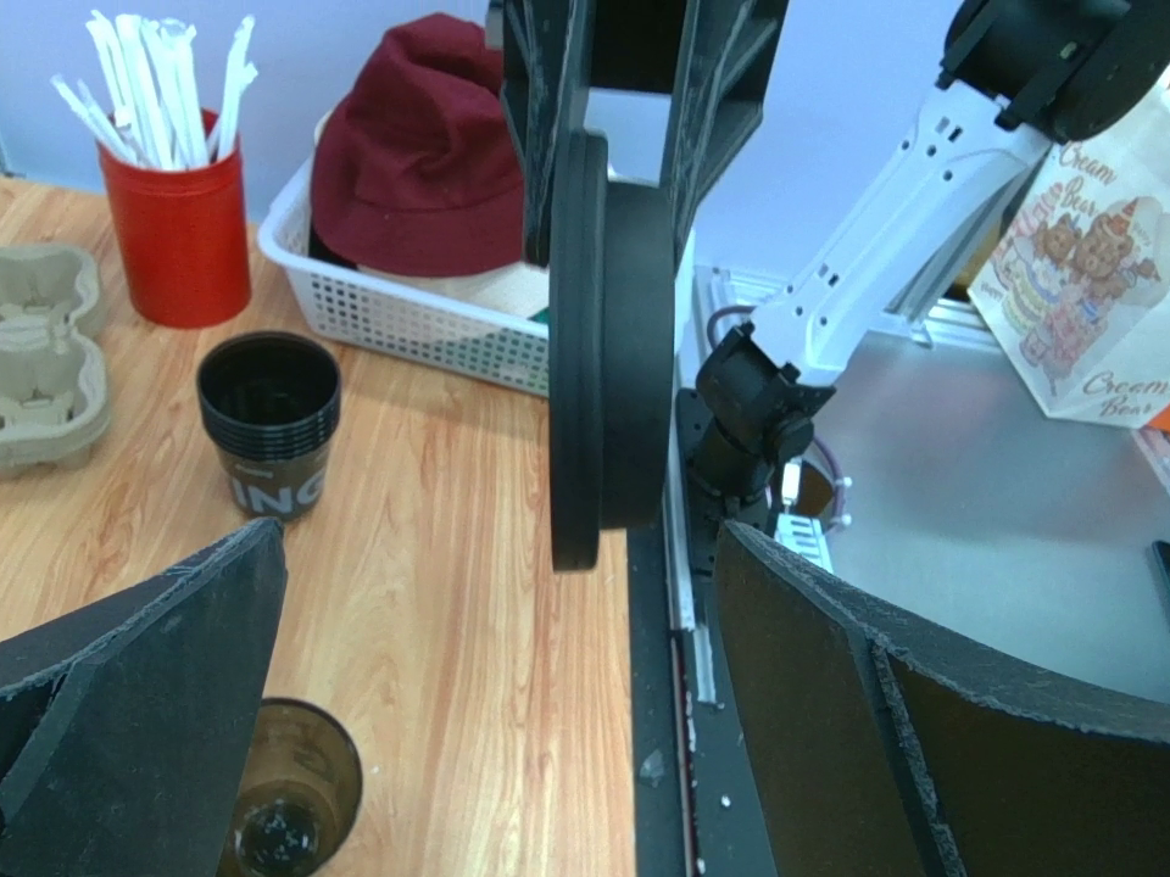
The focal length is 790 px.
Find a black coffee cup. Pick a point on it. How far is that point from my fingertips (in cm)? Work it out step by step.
Where the fingertips would meet: at (498, 547), depth ≈ 14.9 cm
Black coffee cup: at (266, 375), depth ≈ 53.9 cm
Forward = object depth − fingertip depth = 53.9 − 14.9 = 39.0 cm
Right of the fingertips ≈ -16.0 cm
Down from the fingertips ≈ -6.7 cm
Total distance = √(forward² + right² + down²) = √(39.0² + (-16.0)² + (-6.7)²) = 42.7 cm
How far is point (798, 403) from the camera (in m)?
0.557
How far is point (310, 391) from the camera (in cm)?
55.0
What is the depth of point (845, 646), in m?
0.092
